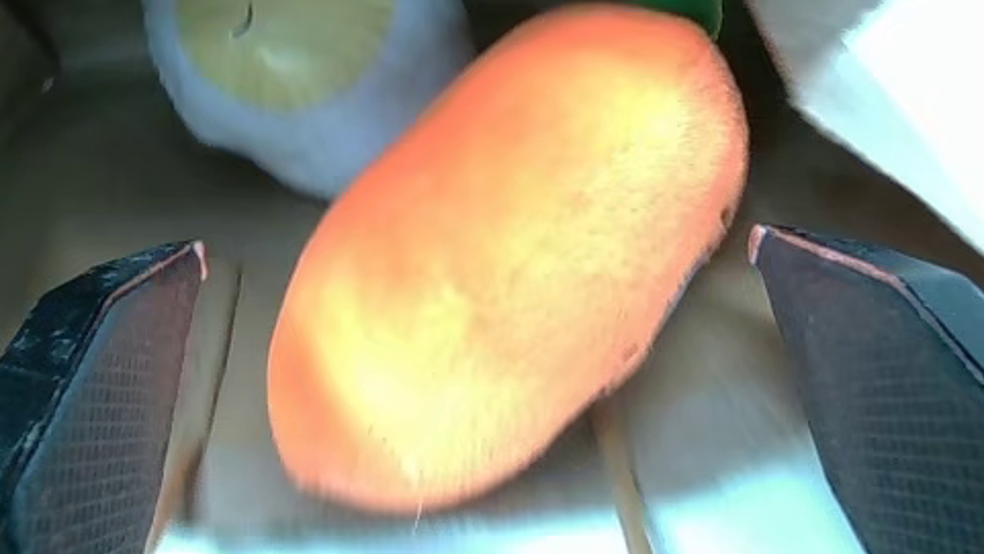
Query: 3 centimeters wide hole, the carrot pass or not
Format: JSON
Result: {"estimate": false}
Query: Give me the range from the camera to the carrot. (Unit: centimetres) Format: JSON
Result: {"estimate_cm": 10.5}
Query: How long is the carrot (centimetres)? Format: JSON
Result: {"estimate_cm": 8.6}
